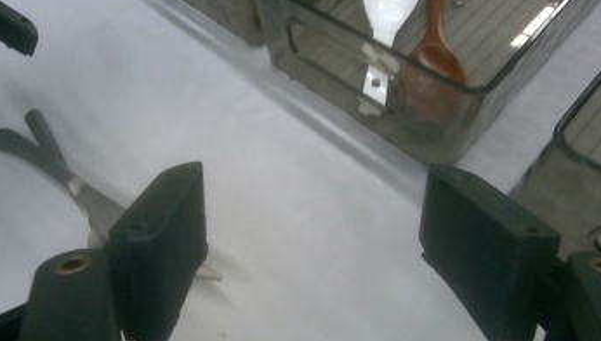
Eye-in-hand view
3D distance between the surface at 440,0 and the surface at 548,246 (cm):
25.7
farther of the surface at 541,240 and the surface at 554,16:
surface at 554,16
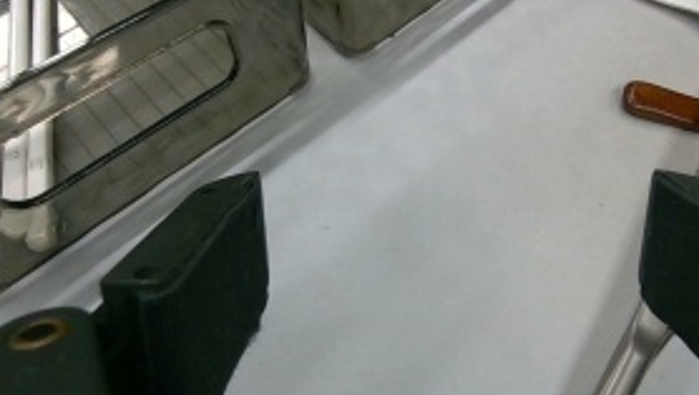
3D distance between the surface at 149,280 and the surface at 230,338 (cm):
2.1
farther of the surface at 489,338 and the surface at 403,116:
surface at 403,116
